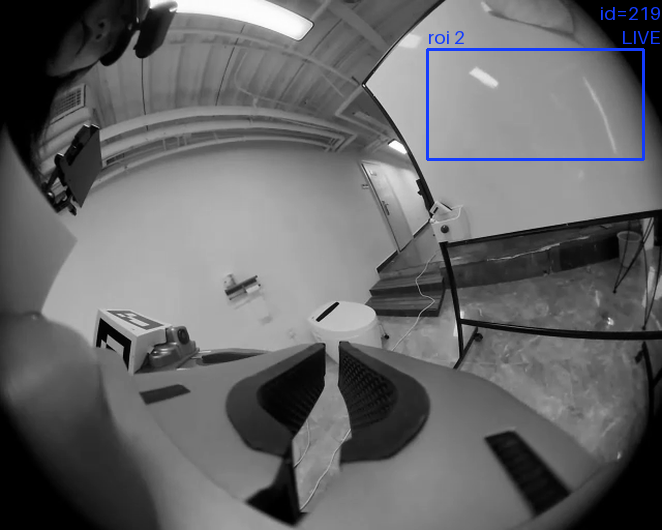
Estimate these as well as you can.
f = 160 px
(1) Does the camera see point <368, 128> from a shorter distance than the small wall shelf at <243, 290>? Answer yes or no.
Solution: No.
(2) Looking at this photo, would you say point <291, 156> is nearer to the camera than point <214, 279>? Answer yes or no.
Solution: No.
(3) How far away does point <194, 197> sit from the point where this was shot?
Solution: 1.04 meters.
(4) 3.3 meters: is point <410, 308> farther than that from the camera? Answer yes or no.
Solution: No.
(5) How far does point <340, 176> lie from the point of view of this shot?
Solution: 2.32 meters.
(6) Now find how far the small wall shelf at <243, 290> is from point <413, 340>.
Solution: 1.51 meters.
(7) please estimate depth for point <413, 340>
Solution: 1.21 meters.
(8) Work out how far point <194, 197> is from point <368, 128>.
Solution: 2.68 meters.
